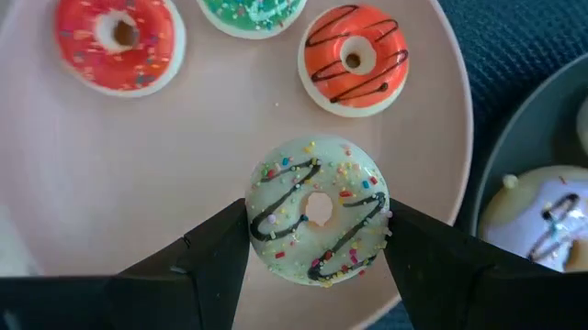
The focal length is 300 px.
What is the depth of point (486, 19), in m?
0.15
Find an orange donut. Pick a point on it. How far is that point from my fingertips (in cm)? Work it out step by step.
Where the fingertips would meet: pixel (322, 216), depth ≈ 10.9 cm
Orange donut: pixel (354, 32), depth ≈ 12.4 cm
Forward = object depth - fingertip depth = 12.4 - 10.9 = 1.5 cm
Right of the fingertips ≈ 1.5 cm
Down from the fingertips ≈ -7.4 cm
Straight-line distance = sqrt(forward^2 + right^2 + down^2) = sqrt(1.5^2 + 1.5^2 + (-7.4)^2) = 7.7 cm
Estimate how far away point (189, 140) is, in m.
0.14
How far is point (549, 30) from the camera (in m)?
0.16
